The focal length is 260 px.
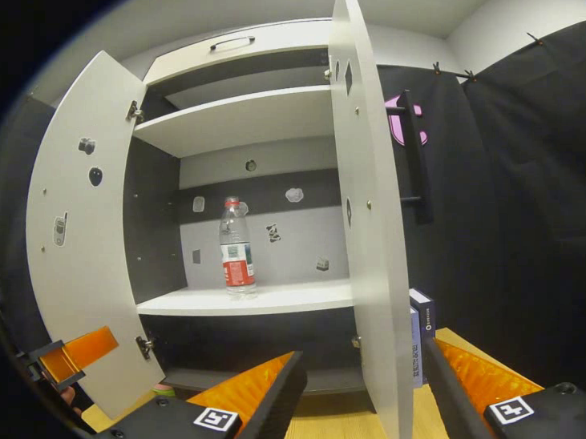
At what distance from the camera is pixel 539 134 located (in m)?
0.573

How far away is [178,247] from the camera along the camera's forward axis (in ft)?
2.472

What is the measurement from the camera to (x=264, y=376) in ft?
0.360

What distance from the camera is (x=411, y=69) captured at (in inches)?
38.13

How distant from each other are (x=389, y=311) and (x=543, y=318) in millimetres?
991

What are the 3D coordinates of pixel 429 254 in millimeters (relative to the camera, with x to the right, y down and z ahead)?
(516, 148, 867)

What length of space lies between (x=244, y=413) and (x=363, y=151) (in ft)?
0.768

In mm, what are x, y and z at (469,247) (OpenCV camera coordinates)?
(694, 120, 836)

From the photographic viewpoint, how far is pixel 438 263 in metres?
0.858

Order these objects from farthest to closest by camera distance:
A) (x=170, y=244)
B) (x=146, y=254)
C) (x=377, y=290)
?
(x=170, y=244) > (x=146, y=254) > (x=377, y=290)

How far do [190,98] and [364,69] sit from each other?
0.656 metres

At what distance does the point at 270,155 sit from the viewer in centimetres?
77.0

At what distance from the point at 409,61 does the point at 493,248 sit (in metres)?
1.361

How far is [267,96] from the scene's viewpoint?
1.560 feet

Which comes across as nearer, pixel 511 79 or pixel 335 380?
pixel 335 380

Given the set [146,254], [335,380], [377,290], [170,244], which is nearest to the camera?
[377,290]

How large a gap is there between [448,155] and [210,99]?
0.920 m

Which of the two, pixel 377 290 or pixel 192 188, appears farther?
pixel 192 188

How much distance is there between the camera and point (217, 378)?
1.556 feet

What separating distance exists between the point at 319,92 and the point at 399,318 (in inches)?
19.48

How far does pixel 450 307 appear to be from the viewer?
837 millimetres

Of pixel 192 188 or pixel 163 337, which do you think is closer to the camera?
pixel 163 337

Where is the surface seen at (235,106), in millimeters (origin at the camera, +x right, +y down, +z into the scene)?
(-139, -277, 502)
